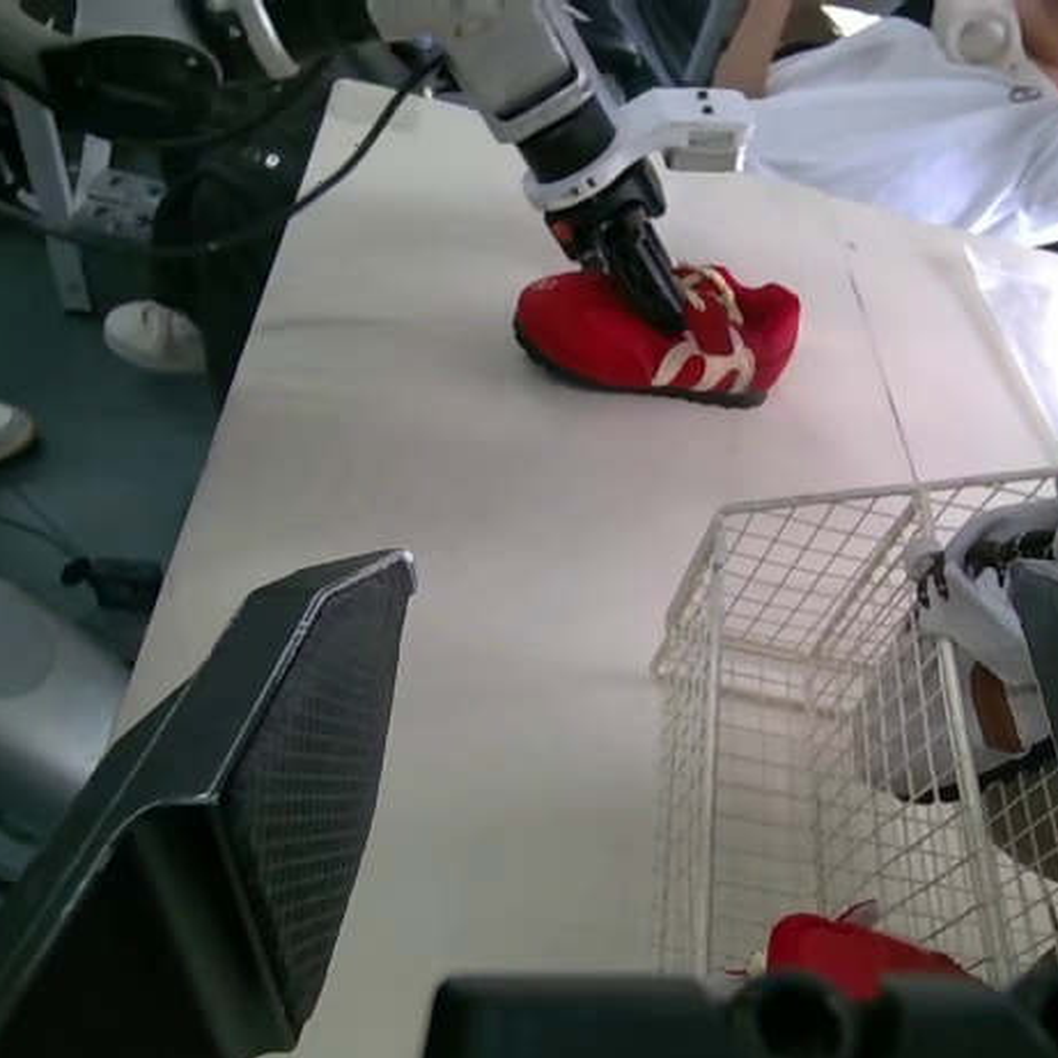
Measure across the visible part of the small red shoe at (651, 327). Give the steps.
Real span ≈ 15.5 cm
Opposite edges: (518, 310), (793, 346)
Span in pixels = √((793 − 518)² + (346 − 310)²) = 277 px
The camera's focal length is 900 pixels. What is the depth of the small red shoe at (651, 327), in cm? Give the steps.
Distance = focal length × real span ÷ span in pixels = 900 × 15.5 ÷ 277 = 50.4 cm
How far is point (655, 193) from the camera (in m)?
0.449
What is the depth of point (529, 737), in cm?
35.4
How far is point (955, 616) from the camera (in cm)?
26.8
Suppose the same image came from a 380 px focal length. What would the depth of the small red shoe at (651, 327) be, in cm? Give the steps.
Distance = focal length × real span ÷ span in pixels = 380 × 15.5 ÷ 277 = 21.3 cm
